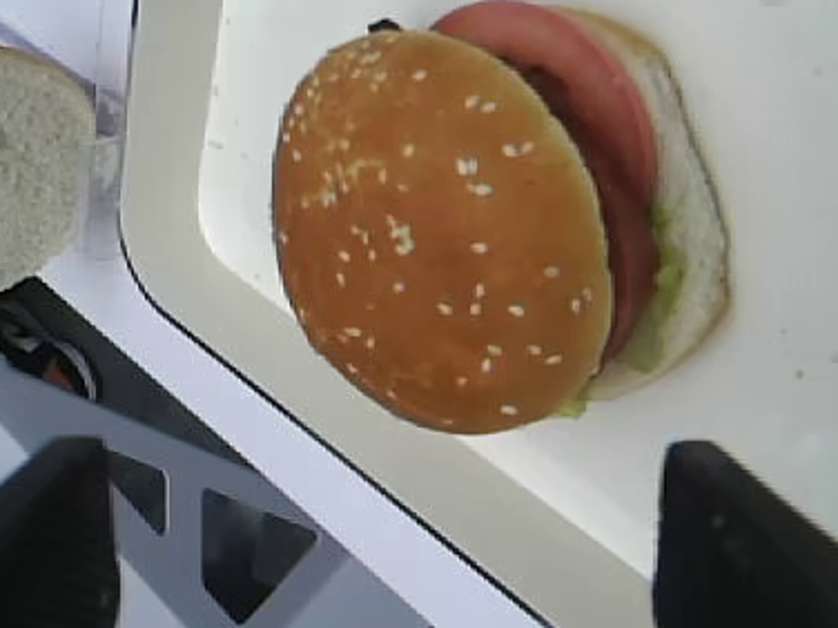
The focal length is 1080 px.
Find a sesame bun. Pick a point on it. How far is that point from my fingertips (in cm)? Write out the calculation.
Where the fingertips would meet: pixel (385, 523), depth ~ 11.9 cm
Sesame bun: pixel (437, 223), depth ~ 20.1 cm
Forward = object depth - fingertip depth = 20.1 - 11.9 = 8.2 cm
Right of the fingertips ~ 1.0 cm
Down from the fingertips ~ -3.3 cm
Straight-line distance = sqrt(forward**2 + right**2 + down**2) = sqrt(8.2**2 + 1.0**2 + (-3.3)**2) = 8.9 cm
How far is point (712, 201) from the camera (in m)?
0.228
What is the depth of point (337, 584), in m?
0.582
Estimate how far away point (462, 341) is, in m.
0.210
